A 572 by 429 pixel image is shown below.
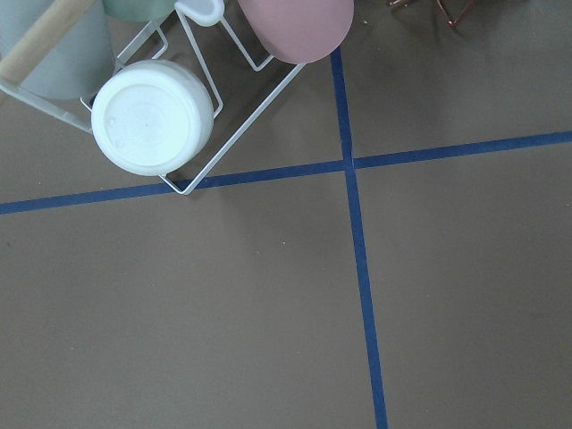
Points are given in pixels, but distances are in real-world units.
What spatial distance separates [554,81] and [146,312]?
0.42 metres

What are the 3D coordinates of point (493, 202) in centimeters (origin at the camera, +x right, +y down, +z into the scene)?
(18.4, -1.3, 36.9)

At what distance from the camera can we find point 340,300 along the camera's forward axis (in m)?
0.38

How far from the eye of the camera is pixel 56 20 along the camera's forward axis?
214mm

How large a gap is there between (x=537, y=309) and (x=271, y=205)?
25.3cm

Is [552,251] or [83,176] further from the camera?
[83,176]

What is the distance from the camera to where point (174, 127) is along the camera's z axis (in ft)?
0.74

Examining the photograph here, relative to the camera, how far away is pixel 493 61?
14.58 inches

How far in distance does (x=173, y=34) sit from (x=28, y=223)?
0.741ft

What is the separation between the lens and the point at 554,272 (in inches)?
14.37

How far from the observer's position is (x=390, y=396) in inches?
14.65

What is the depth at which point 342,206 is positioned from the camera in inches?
14.84

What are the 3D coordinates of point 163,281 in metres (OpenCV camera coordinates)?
(-0.114, 0.059, 0.386)

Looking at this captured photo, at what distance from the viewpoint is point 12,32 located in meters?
0.24

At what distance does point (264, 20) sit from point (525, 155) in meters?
0.26

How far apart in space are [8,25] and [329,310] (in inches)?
12.28

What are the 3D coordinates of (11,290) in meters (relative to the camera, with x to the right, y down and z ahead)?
(-0.262, 0.070, 0.394)

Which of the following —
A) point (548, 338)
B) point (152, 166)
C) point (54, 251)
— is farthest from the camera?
point (54, 251)

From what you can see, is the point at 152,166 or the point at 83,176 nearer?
the point at 152,166

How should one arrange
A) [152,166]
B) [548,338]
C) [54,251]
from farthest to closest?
[54,251]
[548,338]
[152,166]

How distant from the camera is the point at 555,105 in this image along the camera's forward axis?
36.7 cm

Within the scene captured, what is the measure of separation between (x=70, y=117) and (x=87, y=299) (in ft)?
0.61
